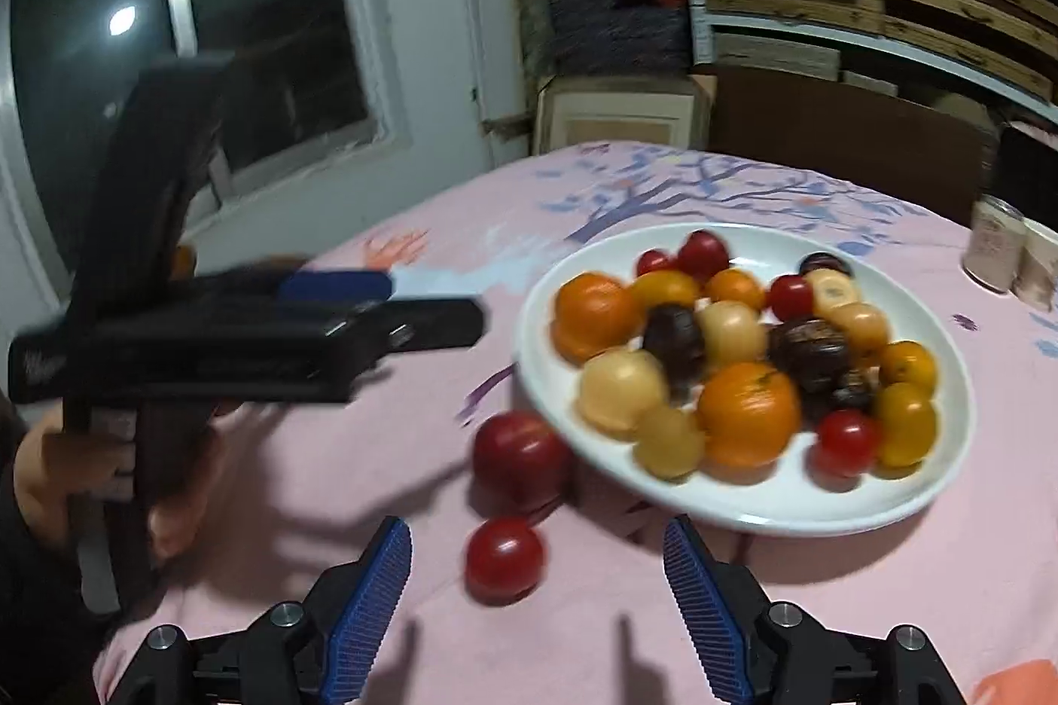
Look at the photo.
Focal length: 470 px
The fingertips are 4.8 centimeters off the table.
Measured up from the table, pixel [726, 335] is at 3.4 centimeters.
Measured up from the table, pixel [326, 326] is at 11.3 centimeters.
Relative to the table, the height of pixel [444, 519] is 0.0 centimeters.
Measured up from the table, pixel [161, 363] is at 11.9 centimeters.
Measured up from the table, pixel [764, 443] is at 2.8 centimeters.
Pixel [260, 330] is 11.7 centimeters above the table.
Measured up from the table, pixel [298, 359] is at 10.9 centimeters.
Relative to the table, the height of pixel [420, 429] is 0.0 centimeters.
